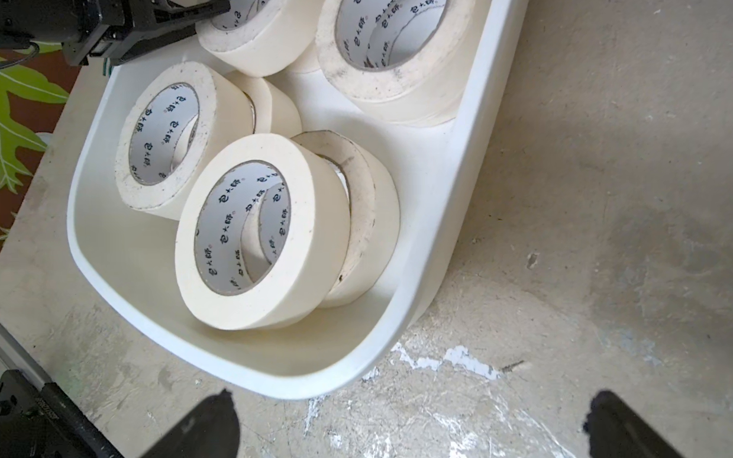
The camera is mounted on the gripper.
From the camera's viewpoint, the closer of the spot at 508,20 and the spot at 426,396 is the spot at 508,20.
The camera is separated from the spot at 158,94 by 13.4 inches.
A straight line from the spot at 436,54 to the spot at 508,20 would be 1.7 inches long.
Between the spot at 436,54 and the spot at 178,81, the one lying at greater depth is the spot at 178,81.
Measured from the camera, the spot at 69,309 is 19.1 inches away.
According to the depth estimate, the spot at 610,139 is 8.8 inches from the camera.
